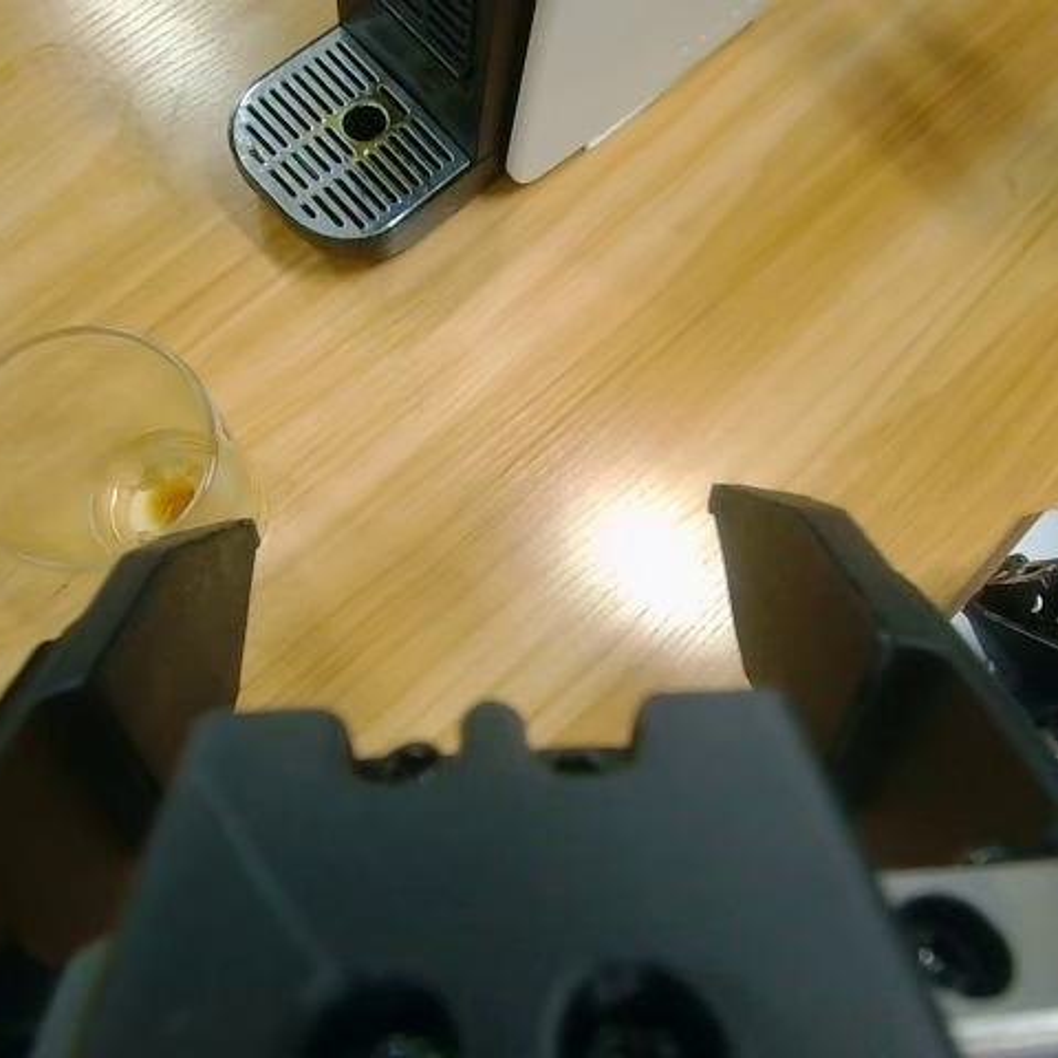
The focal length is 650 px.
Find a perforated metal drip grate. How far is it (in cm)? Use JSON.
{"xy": [333, 142], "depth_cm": 26.6}
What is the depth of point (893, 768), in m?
0.08
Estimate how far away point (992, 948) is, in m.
0.05
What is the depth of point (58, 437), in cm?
23.6
